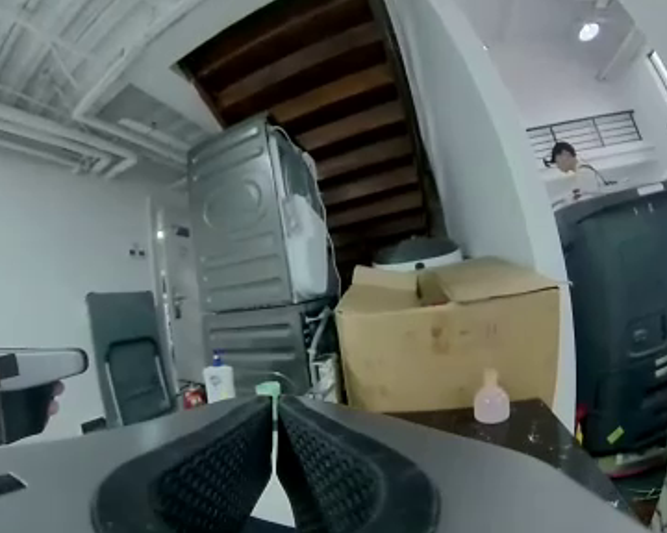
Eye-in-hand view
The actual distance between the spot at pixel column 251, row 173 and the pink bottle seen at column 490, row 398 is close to 1.11 metres.
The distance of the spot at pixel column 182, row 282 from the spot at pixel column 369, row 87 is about 2.45 metres.
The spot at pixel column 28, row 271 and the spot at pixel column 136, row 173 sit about 1.45 metres from each other.
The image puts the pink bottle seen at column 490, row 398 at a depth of 0.56 metres.
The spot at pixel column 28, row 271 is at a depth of 1.26 metres.
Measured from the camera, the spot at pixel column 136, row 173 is 2.30 metres away.
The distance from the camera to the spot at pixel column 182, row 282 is 2.62 metres.
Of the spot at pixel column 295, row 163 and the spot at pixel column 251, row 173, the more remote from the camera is the spot at pixel column 295, row 163.
